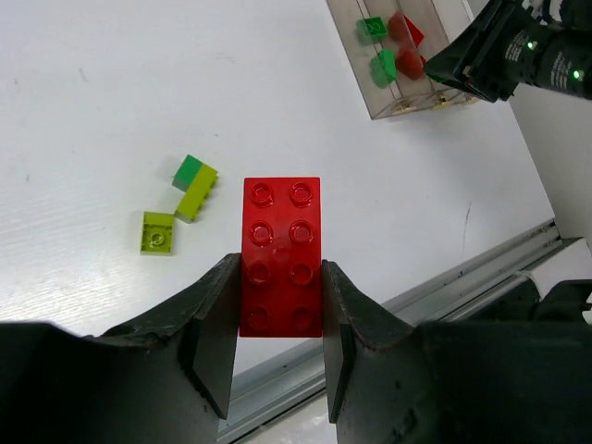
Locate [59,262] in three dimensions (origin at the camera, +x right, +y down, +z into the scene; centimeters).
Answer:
(-23.8, 3.7, 36.2)

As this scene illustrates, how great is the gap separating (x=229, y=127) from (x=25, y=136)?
0.220 metres

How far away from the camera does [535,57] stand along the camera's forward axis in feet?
1.170

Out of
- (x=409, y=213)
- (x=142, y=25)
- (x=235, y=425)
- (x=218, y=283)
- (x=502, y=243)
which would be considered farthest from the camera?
(x=502, y=243)

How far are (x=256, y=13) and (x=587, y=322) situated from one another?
1.945 ft

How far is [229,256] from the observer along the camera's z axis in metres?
0.142

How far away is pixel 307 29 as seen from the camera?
55.1 centimetres

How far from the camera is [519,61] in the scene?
1.222 feet

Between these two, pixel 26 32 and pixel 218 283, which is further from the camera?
pixel 26 32

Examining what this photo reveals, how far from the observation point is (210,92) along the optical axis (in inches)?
18.33

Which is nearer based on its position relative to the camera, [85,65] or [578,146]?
[85,65]

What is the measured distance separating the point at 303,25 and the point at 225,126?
0.729 feet

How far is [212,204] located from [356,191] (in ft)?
0.685

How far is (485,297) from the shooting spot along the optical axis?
59.3cm

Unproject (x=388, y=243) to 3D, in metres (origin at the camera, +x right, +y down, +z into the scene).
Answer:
(0.134, 0.027, 0.529)

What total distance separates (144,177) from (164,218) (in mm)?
60

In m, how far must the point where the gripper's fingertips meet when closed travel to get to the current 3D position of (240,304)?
0.058

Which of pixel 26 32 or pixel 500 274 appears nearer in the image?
pixel 26 32

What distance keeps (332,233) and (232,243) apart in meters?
0.139

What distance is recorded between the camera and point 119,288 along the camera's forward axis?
37.9 centimetres

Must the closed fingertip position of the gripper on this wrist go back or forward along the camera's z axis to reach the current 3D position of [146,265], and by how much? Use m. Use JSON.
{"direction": "forward", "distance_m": 0.244}

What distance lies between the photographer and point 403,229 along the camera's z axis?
545mm

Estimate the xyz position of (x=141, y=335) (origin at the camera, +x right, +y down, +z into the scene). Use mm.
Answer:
(-14, 10, 33)

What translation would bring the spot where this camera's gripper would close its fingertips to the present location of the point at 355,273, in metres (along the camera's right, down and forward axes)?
(0.087, 0.049, 0.347)

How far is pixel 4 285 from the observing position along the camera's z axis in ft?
1.116

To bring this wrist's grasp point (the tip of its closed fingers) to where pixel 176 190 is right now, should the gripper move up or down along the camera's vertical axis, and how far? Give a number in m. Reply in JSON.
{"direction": "up", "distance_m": 0.058}

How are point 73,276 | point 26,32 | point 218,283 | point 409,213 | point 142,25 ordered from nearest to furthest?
1. point 218,283
2. point 73,276
3. point 26,32
4. point 142,25
5. point 409,213
